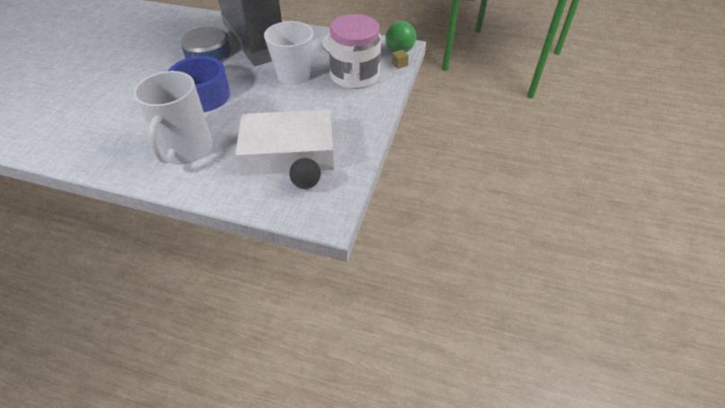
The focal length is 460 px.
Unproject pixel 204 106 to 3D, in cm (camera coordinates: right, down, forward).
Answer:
(-25.5, -15.7, 73.7)

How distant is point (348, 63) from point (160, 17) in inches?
18.72

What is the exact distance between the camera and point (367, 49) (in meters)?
0.732

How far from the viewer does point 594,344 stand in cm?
121.2

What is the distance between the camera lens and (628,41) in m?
2.183

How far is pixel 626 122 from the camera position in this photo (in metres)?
1.795

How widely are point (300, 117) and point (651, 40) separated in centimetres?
218.8

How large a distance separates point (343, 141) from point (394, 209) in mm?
821

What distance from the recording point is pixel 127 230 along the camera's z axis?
1440 millimetres

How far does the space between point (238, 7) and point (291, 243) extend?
17.25 inches

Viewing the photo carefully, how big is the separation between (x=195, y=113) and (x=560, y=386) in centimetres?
104.3

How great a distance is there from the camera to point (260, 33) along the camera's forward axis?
2.601 feet

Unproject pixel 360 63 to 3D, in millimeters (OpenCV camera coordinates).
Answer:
(-4, -227, 747)

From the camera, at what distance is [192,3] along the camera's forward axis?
95.56 inches

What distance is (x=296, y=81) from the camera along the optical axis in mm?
791

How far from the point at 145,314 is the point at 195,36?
0.793m

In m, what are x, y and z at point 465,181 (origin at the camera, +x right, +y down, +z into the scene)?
(0.350, -0.077, 1.587)

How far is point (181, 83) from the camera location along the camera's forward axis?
0.649 m
